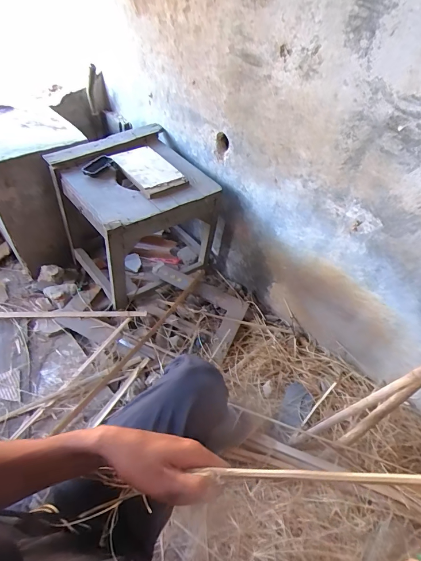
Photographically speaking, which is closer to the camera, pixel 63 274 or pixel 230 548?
pixel 230 548

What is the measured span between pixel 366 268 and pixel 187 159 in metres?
0.727

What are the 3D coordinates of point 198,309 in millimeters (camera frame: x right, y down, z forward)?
(-43, 106, 1227)

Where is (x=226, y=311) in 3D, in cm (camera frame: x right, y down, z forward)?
(5.9, 11.8, 125.7)

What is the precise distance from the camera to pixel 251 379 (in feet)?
3.675

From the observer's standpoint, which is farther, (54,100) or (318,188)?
(54,100)

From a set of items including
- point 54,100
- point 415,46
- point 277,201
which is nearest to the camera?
point 415,46

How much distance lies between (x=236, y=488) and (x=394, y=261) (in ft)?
2.329

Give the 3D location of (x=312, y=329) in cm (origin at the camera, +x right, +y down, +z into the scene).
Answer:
(37.0, 17.7, 122.1)

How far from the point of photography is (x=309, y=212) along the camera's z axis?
0.983 meters

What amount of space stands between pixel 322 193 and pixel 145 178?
56.7 centimetres

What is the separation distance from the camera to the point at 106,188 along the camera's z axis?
103.6cm

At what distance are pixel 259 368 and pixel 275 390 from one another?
87mm

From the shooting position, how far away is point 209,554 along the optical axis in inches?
30.57

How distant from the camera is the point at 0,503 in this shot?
41.9cm

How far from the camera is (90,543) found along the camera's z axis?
46.6 cm

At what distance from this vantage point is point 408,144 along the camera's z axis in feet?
2.322

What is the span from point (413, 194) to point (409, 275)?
20.9cm

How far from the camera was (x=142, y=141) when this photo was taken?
1.261 meters

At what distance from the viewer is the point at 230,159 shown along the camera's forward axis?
1127 millimetres

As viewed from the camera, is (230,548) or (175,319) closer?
(230,548)

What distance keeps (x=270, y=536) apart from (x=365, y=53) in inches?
43.30

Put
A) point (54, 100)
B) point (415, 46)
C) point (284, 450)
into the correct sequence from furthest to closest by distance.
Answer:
point (54, 100) > point (284, 450) > point (415, 46)
